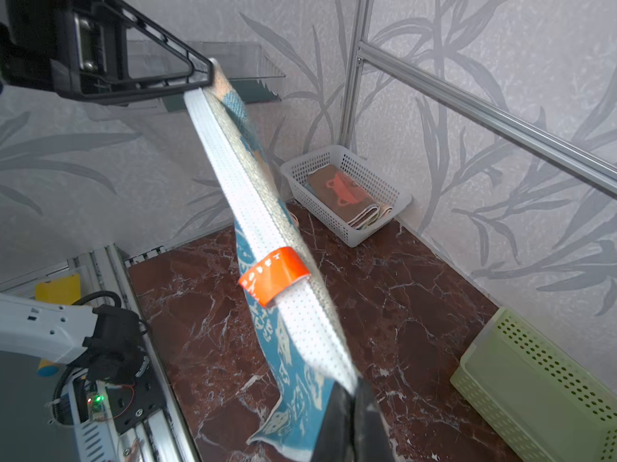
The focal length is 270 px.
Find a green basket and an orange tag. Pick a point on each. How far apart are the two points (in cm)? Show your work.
Green basket: pixel (557, 415), depth ~ 56.3 cm
Orange tag: pixel (280, 269), depth ~ 10.8 cm
Difference across the image ~ 57.7 cm
Depth difference = 56.3 - 10.8 = 45.5 cm
Straight-line distance = sqrt(difference across the image**2 + depth difference**2) = sqrt(57.7**2 + 45.5**2) = 73.5 cm
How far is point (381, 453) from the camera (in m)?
0.06
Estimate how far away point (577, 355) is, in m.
0.66
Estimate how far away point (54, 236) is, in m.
0.58
